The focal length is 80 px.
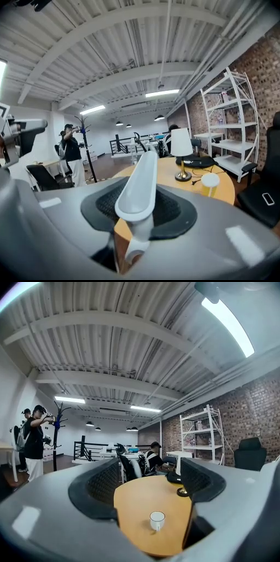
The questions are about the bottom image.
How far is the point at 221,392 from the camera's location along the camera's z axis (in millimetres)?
1516

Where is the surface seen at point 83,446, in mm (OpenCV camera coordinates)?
(-3094, 1318, 4030)

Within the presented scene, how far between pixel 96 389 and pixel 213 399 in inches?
149.15

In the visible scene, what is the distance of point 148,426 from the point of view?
541.1 cm

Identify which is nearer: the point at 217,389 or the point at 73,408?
the point at 217,389

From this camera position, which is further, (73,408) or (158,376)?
(73,408)

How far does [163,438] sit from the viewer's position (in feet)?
13.534

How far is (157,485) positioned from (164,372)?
7.626ft

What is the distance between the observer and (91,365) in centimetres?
170.1

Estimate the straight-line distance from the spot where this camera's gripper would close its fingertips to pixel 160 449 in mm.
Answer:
4448

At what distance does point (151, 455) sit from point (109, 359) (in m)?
2.260

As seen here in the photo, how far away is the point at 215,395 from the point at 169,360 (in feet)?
5.253

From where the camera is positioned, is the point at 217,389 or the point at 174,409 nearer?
the point at 217,389

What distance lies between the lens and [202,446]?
5.195ft

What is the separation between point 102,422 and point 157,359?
175.82 inches

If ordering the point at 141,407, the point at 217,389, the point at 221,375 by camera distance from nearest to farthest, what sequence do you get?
the point at 221,375
the point at 217,389
the point at 141,407

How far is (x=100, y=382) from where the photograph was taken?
6.342ft

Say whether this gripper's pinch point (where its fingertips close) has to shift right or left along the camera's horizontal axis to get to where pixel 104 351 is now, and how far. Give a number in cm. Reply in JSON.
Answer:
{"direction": "left", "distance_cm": 79.7}

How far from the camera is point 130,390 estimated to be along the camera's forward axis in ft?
7.370

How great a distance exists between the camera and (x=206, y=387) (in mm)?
1675

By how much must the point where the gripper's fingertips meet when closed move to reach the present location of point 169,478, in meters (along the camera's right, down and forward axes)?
(0.297, 0.594, 0.690)

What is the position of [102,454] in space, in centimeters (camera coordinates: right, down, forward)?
(-118.7, 101.5, 247.2)

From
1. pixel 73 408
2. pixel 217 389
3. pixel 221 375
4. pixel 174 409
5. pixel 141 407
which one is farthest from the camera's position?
pixel 73 408

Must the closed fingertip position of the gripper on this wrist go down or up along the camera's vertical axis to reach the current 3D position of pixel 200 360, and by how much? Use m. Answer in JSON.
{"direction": "up", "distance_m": 1.207}

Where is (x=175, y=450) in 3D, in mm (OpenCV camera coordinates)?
(1483, 1200, 3166)

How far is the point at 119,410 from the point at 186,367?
348.7cm

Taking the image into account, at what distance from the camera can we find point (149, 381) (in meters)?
2.288
